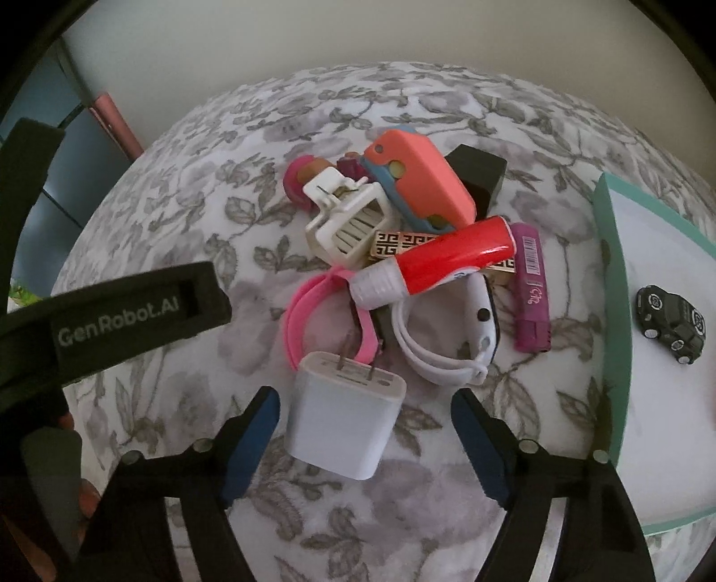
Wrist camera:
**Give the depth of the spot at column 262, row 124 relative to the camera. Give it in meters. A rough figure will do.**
0.29 meters

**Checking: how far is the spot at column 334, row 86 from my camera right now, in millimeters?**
309 millimeters

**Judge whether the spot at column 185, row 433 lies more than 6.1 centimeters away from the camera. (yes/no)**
Yes

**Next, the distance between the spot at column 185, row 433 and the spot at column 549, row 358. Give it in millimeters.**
219 millimeters

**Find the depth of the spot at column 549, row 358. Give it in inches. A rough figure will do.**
5 inches

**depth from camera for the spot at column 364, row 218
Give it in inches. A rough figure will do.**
6 inches

